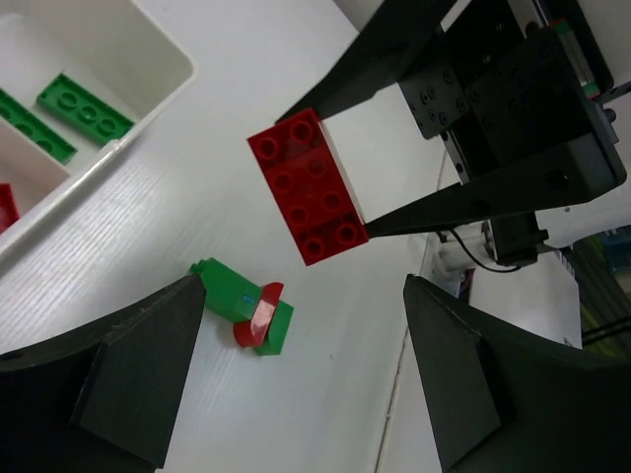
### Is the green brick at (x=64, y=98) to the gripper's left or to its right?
Left

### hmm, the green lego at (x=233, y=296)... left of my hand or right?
Left

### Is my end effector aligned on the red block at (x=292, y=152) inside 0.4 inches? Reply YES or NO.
NO

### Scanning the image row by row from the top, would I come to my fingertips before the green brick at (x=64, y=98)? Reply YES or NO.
NO

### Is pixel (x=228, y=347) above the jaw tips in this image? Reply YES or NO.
NO

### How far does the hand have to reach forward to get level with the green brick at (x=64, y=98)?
Approximately 20.2 centimeters

